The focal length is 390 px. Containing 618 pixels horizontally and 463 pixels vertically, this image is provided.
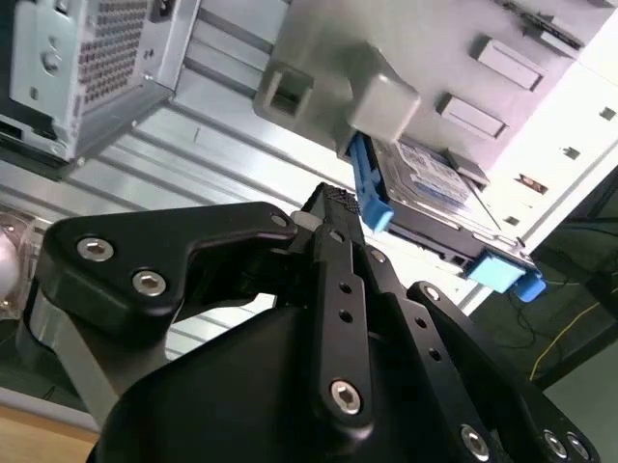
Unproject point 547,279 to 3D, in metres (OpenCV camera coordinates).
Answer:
(0.907, 0.187, 1.435)

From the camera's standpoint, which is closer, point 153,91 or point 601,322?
point 153,91

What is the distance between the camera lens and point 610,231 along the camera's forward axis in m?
1.152

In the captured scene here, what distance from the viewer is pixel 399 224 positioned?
21.1cm

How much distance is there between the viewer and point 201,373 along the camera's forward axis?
6.4 centimetres

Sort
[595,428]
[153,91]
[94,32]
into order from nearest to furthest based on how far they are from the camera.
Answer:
1. [94,32]
2. [153,91]
3. [595,428]

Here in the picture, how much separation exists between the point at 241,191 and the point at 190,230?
29.6 cm

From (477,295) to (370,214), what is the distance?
0.967 feet

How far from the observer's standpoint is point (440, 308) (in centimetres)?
11.0

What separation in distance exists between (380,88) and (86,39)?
0.429ft

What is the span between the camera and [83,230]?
74 millimetres

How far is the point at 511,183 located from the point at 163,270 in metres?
0.370

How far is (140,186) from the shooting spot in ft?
1.256

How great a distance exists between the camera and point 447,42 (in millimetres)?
295

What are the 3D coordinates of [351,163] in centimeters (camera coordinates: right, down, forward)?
(3.7, -5.4, 31.4)

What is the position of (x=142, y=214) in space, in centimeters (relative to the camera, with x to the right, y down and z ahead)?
(-3.7, -0.3, 8.6)

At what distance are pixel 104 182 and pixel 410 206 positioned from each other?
315mm

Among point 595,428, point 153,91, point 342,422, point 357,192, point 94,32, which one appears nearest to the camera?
point 342,422

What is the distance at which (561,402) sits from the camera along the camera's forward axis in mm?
1707

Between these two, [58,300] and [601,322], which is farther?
[601,322]

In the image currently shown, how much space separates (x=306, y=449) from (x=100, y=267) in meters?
0.047

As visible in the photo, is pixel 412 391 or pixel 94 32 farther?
pixel 94 32

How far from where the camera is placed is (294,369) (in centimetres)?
7.4
